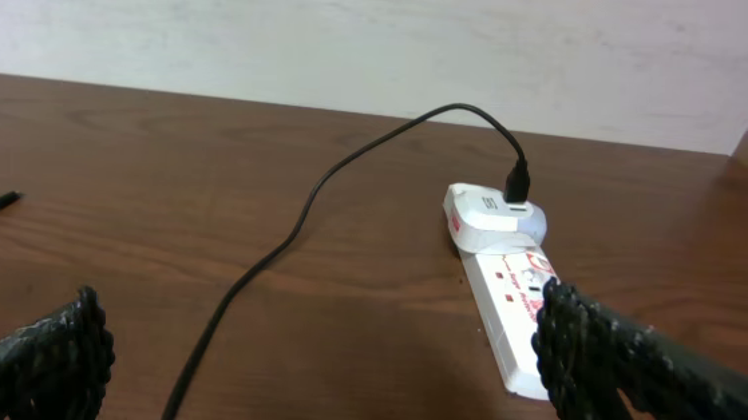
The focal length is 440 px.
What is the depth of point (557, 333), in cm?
8.6
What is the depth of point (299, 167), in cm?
47.4
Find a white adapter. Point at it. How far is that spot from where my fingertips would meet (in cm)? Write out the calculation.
Where the fingertips would meet: at (314, 336), depth ≈ 9.5 cm
White adapter: at (497, 228), depth ≈ 32.4 cm
Ahead = object depth − fingertip depth = 32.4 − 9.5 = 22.9 cm
Right of the fingertips ≈ 13.6 cm
Down from the fingertips ≈ 0.3 cm
Distance = √(ahead² + right² + down²) = √(22.9² + 13.6² + 0.3²) = 26.6 cm
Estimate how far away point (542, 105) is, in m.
0.597
